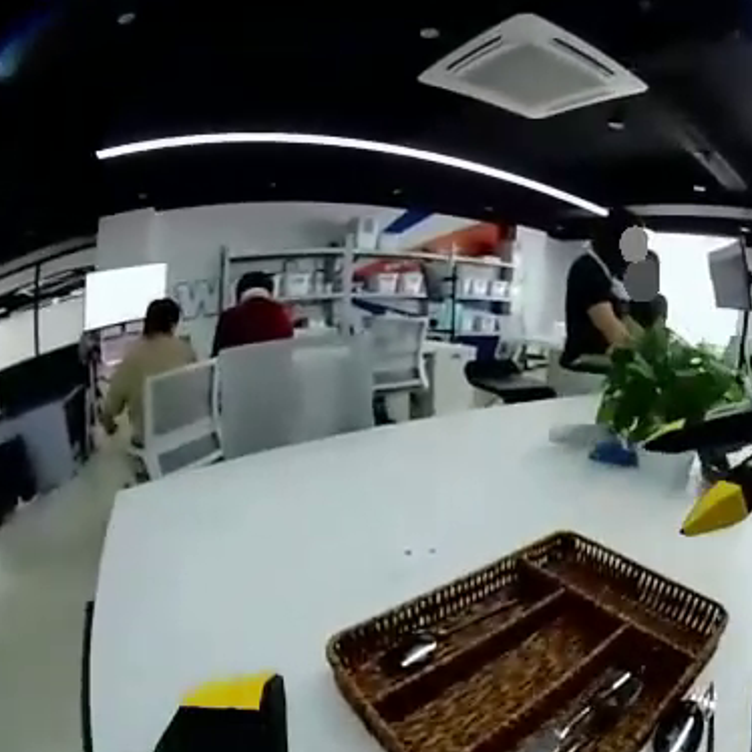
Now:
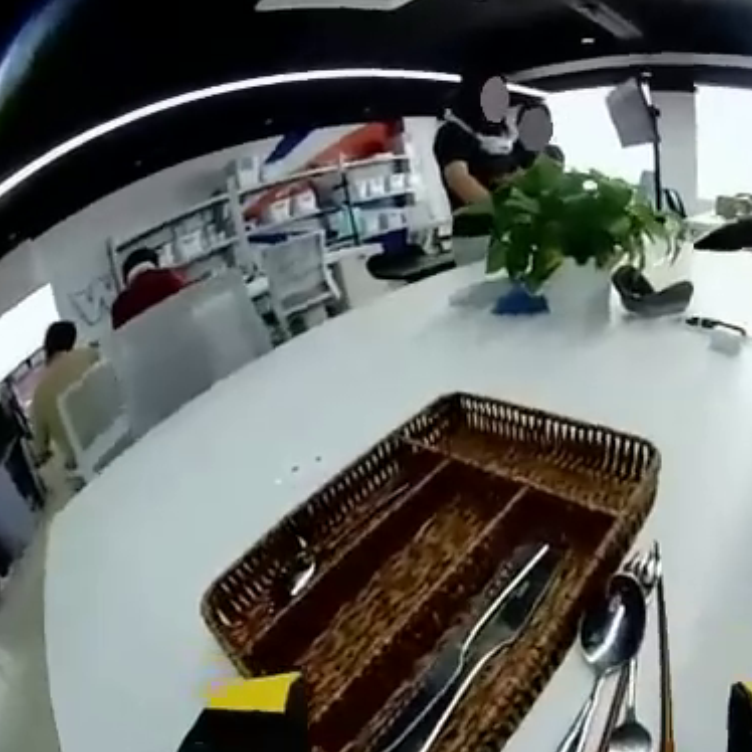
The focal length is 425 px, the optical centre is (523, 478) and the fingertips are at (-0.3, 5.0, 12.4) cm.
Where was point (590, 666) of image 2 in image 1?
out of view
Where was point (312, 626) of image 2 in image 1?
[430, 694]
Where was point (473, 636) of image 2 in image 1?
[569, 728]
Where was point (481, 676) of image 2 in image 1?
out of view
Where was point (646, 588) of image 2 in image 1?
[704, 714]
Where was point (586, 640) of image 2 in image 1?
[658, 742]
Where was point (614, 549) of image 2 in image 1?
[688, 682]
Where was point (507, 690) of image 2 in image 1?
out of view
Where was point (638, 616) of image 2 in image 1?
[698, 731]
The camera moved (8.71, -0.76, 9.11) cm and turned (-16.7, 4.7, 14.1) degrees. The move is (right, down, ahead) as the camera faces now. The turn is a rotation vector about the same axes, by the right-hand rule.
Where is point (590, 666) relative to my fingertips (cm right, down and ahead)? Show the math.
Match in image 1: out of view, so can't triangulate
Depth: about 26.8 cm
Right of the camera: about 4.6 cm
Down from the camera: about 12.9 cm
From the fingertips = (right, down, depth) - fingertips = (4.6, 12.9, 26.8) - (-0.3, 5.0, 12.4) = (4.9, 7.9, 14.4) cm
Between the fingers? no
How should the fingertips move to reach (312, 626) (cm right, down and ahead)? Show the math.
Match in image 1: (430, 694)
Lens distortion: too large to triangulate
Depth: about 28.7 cm
Right of the camera: about -16.4 cm
Down from the camera: about 11.5 cm
From the fingertips = (right, down, depth) - fingertips = (-16.4, 11.5, 28.7) - (-0.3, 5.0, 12.4) = (-16.1, 6.5, 16.3) cm
Between the fingers? no
